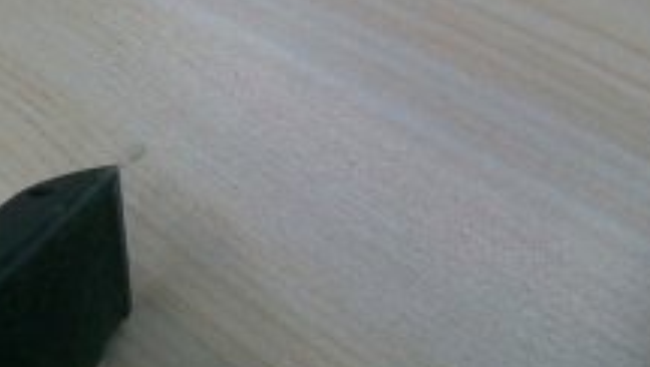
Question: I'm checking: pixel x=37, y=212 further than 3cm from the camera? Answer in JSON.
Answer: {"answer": true}

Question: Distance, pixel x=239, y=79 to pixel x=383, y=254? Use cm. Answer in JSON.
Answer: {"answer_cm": 4.1}

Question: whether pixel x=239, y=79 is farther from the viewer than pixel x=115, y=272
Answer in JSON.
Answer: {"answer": true}

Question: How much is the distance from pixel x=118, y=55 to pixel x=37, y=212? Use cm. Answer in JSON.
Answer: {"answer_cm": 5.7}

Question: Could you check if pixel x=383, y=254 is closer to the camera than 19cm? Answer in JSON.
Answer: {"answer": true}

